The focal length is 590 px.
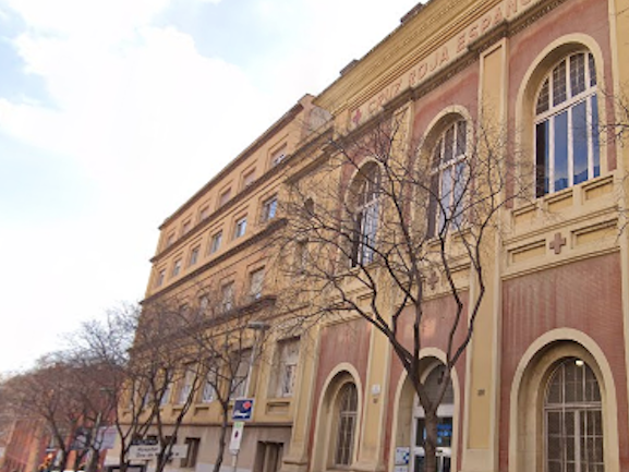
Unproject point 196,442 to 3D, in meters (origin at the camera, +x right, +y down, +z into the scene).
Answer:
(-5.35, 9.81, 30.17)

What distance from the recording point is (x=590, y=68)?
45.0ft

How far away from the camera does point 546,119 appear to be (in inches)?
578

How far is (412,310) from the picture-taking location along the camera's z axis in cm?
1741

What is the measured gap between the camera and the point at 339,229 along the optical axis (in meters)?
12.6

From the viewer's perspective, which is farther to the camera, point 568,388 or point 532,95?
point 532,95

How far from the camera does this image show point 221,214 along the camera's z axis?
118ft

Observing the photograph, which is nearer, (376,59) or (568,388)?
(568,388)

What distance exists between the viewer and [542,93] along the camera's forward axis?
15123 mm

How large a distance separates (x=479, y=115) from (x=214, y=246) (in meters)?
23.0

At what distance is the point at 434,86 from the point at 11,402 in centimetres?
6067

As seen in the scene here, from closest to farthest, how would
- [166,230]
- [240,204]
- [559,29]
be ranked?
[559,29], [240,204], [166,230]

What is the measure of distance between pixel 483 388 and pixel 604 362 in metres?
3.38

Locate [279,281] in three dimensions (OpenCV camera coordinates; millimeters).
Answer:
(-1252, 1823, 24643)

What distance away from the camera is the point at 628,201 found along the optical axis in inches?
435

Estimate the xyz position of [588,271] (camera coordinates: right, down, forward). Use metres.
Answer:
(5.80, 0.77, 11.81)

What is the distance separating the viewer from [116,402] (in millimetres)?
33358

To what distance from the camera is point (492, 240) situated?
47.3 feet

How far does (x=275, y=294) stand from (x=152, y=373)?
6965 mm

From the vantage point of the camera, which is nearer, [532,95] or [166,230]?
[532,95]

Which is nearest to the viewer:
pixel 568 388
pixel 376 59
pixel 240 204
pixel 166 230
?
pixel 568 388

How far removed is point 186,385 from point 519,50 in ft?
81.1

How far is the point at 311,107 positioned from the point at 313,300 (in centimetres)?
1061
